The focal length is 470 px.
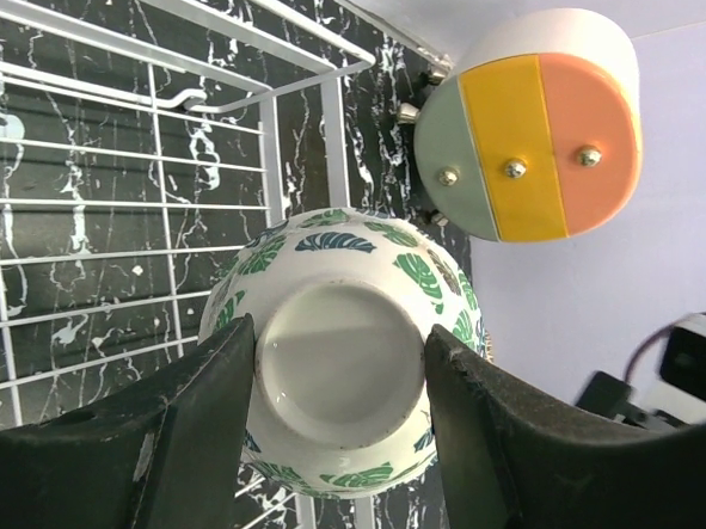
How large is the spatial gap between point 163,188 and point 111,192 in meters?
0.04

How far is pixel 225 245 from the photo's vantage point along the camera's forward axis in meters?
0.35

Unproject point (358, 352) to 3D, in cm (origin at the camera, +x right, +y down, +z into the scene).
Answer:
(0.2, 2.8, 14.6)

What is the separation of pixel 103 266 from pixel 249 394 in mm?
186

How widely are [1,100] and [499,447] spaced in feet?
0.91

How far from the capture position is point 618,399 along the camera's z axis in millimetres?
270

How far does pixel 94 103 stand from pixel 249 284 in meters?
0.19

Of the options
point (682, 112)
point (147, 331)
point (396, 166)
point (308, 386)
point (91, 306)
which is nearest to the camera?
point (308, 386)

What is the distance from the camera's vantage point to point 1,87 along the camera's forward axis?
23.2 cm

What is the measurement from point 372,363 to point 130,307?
0.658ft

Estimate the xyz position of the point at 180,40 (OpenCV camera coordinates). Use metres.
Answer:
(-0.119, -0.156, 0.322)

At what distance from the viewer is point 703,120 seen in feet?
2.14

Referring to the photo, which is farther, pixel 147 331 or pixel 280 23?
pixel 280 23

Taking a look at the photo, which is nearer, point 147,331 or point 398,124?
point 147,331

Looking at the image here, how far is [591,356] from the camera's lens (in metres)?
0.75

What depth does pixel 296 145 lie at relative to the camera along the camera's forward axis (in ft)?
1.39

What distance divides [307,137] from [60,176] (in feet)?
0.75

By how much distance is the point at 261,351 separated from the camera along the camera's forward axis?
0.14 metres

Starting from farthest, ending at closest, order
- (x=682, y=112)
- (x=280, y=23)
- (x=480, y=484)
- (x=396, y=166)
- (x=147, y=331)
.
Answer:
(x=682, y=112) → (x=396, y=166) → (x=280, y=23) → (x=147, y=331) → (x=480, y=484)

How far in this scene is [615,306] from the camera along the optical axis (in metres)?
0.73

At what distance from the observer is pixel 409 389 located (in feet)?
0.47

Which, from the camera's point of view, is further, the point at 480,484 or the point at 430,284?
the point at 430,284

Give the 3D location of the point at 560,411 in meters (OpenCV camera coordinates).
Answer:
(0.034, 0.024, 0.077)
